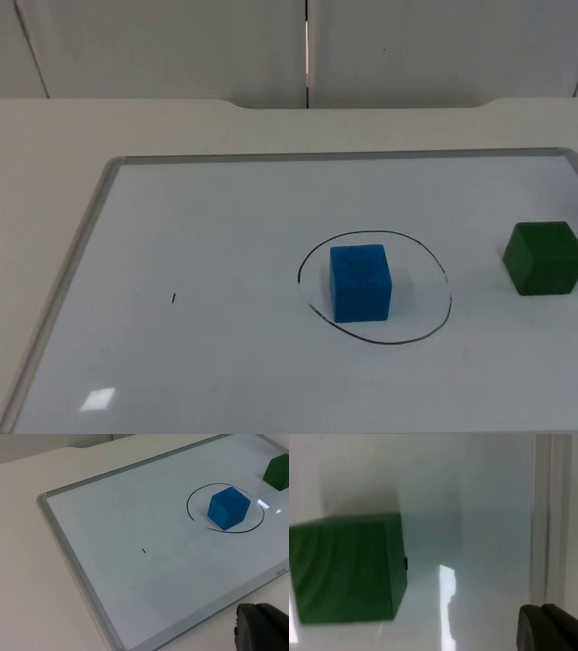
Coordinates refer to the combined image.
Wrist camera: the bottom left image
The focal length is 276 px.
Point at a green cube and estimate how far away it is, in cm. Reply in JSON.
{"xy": [278, 472], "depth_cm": 56.7}
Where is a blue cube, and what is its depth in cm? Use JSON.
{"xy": [228, 508], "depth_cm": 47.6}
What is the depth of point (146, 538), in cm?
50.0
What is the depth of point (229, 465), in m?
0.646
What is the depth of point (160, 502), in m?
0.563
